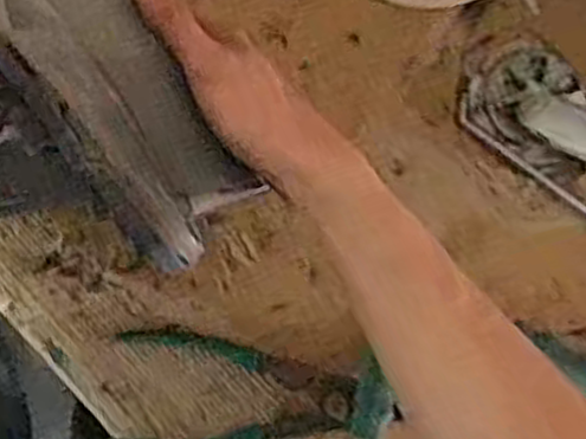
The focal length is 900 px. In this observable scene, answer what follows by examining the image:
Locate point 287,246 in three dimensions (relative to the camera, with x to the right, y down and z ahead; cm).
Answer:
(-0.7, 1.8, 64.9)

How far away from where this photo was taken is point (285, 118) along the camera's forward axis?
0.488 meters

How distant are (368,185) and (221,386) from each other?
0.678 ft

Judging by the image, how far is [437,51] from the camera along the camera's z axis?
676mm

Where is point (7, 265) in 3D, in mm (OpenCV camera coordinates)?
(-194, 33, 600)

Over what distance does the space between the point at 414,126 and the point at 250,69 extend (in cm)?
21.5

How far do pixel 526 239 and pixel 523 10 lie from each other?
0.554 feet

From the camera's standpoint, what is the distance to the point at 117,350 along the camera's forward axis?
613 mm

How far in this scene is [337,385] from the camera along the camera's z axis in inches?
25.02

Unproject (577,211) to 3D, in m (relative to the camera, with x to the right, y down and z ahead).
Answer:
(0.186, -0.009, 0.680)

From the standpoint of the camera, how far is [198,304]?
0.627 metres

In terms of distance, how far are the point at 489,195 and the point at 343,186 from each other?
22.0cm

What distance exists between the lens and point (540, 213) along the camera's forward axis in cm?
67.9

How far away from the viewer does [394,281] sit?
19.09 inches

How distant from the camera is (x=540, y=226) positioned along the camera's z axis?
2.223 feet

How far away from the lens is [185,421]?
2.027 ft

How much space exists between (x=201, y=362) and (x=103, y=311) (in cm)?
7.4
